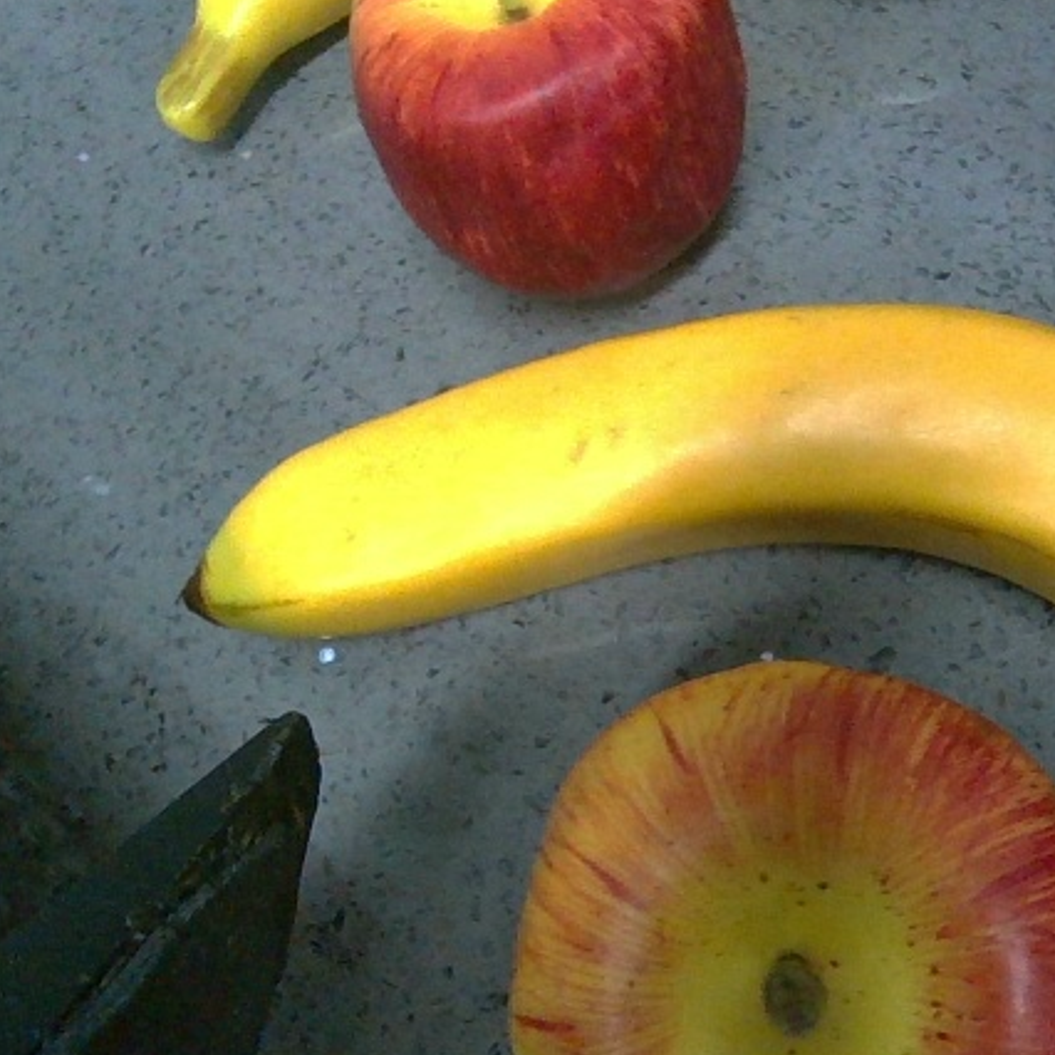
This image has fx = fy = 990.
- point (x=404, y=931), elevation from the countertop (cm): 0.0
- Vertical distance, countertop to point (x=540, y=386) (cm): 3.3
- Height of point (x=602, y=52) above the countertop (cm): 6.0
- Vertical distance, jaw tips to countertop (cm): 6.6
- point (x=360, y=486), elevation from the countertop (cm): 3.0
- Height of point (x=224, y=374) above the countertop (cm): 0.0
